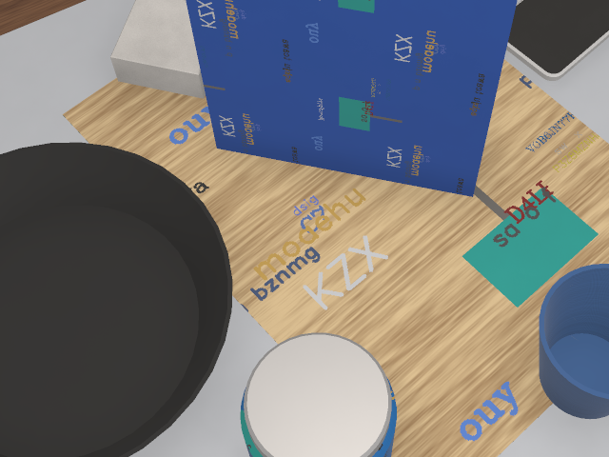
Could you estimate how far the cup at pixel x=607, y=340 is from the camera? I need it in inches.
Around 26.1 inches.
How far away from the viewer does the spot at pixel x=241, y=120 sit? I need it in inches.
Around 27.8 inches.
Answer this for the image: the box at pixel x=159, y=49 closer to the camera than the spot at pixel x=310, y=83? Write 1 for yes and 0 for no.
0
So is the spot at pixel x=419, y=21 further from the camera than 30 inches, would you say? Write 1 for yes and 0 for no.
0
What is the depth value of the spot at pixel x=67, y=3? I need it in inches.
Around 72.9 inches.
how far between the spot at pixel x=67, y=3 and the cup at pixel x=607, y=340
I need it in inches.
Around 56.5 inches.
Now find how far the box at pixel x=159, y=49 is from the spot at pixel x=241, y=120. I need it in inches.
Around 3.9 inches.
